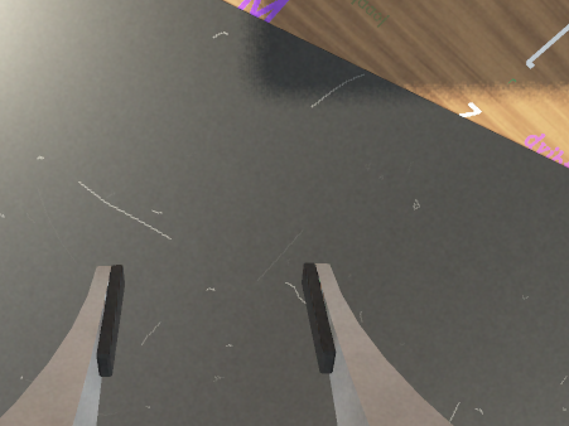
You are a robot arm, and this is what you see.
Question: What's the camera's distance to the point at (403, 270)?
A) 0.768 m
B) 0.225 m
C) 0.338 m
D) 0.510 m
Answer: B

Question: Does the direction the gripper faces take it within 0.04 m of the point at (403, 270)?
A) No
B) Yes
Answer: A

